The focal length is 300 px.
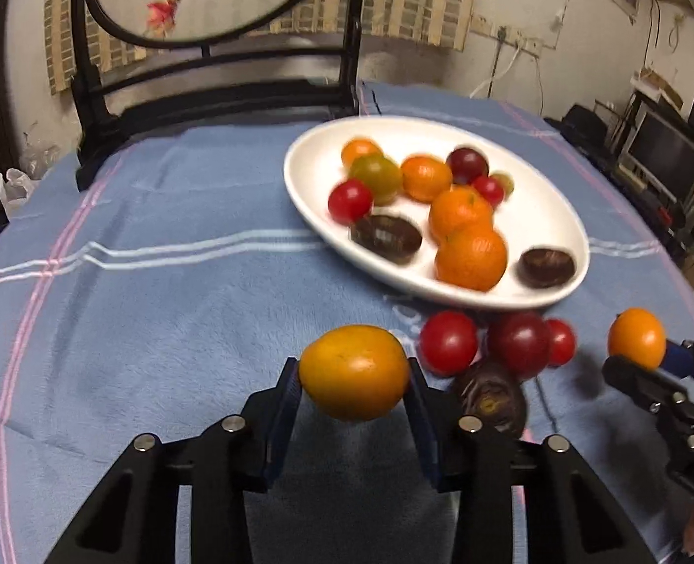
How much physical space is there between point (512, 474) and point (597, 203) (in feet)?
1.35

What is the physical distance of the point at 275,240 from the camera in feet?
0.66

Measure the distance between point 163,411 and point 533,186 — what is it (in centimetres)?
35.1

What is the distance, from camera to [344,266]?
0.19 metres

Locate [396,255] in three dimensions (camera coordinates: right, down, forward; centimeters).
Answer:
(2.8, -1.5, 16.9)

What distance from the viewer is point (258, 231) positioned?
0.20 metres

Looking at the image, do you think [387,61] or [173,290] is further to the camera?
[387,61]

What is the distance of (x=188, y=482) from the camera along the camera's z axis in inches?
2.40

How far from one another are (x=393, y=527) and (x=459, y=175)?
0.856 feet

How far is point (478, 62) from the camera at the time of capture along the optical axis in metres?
0.82

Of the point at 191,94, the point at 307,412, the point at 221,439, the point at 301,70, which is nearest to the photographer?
the point at 221,439

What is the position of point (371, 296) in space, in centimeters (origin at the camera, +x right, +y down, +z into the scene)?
(1.4, 0.8, 17.5)

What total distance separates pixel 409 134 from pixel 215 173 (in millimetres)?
203

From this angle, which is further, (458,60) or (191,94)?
(458,60)

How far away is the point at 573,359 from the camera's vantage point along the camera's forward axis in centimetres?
15.3

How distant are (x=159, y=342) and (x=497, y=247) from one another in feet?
0.62

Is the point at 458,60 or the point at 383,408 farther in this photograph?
the point at 458,60

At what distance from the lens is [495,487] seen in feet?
0.16

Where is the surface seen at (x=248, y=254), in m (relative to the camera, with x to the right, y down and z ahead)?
(-0.064, -0.018, 0.190)

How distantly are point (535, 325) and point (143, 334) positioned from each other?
21.3 centimetres

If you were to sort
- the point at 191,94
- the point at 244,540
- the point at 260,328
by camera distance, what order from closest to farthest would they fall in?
1. the point at 244,540
2. the point at 260,328
3. the point at 191,94

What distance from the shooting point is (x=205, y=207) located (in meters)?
0.22

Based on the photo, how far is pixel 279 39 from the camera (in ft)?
2.36
